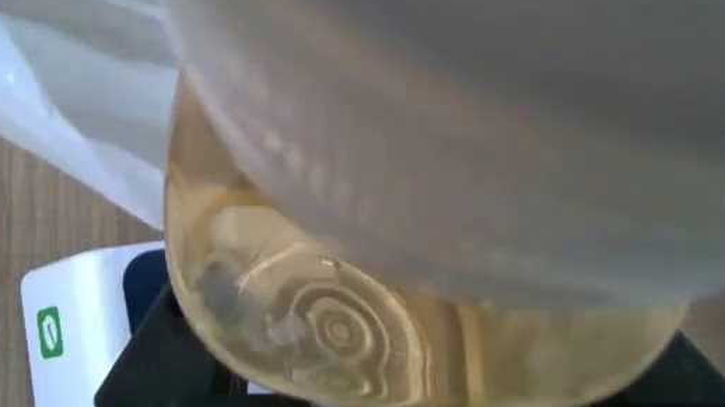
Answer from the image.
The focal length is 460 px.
Give me the range from the camera to the spot at pixel (x=17, y=189). (Unit: cm) Return JSON.
Answer: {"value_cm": 17.9}
What's the depth of the spot at pixel (x=38, y=160) in this frame (cm)? Return JSON.
Answer: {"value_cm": 18.6}
For the spot at pixel (x=84, y=216) and the spot at pixel (x=128, y=325), whose distance to the camera is larger? Return JSON.
Answer: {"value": "spot at pixel (x=84, y=216)"}
Camera-to-spot at pixel (x=32, y=122) range (cm)? Return JSON.
Answer: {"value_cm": 13.8}
For this image, determine the depth of the spot at pixel (x=11, y=102). (Unit: cm) Return JSON.
Answer: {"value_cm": 13.5}
What's the depth of the spot at pixel (x=104, y=360) in this frame (cm)? Return JSON.
Answer: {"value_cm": 14.5}
